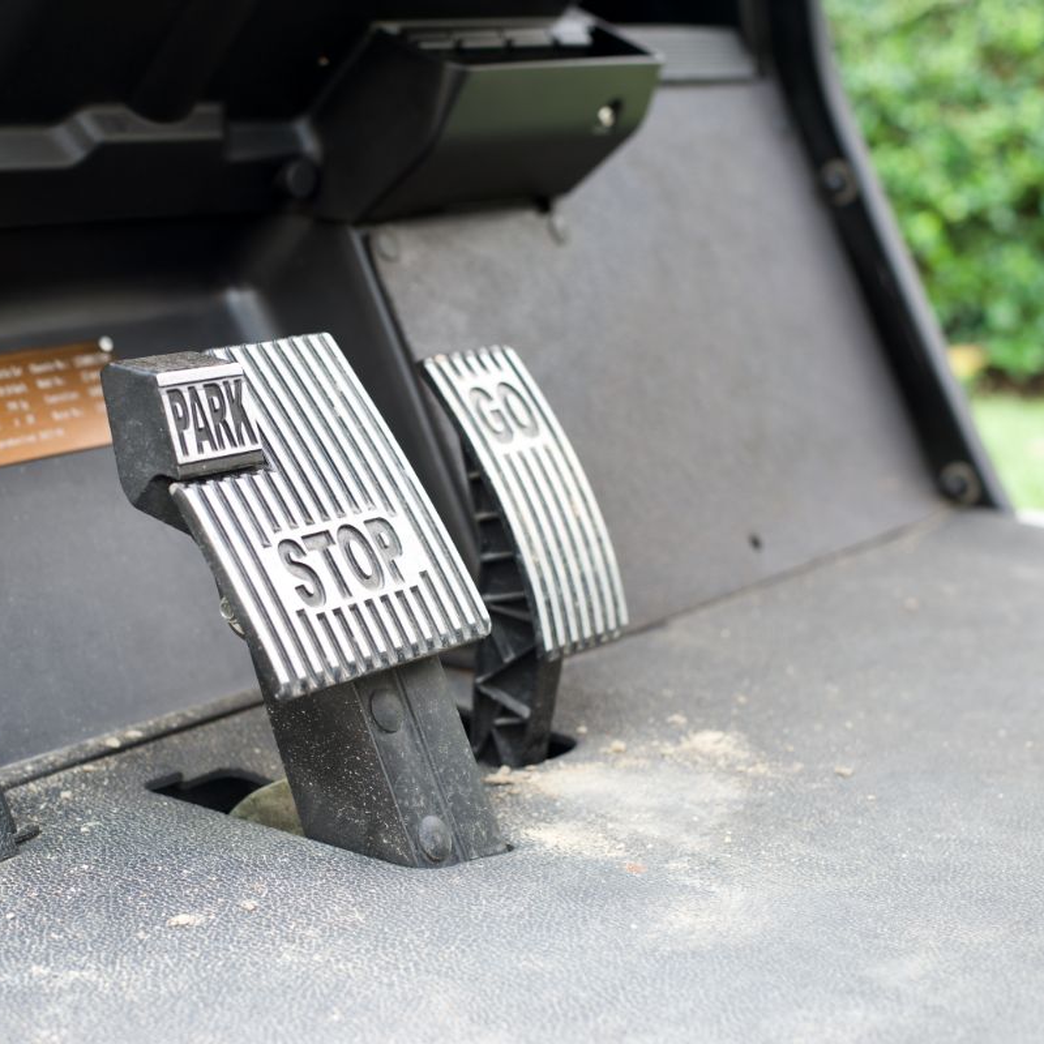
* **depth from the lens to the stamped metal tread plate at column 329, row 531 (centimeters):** 103.5
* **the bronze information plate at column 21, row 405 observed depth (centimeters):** 127.8
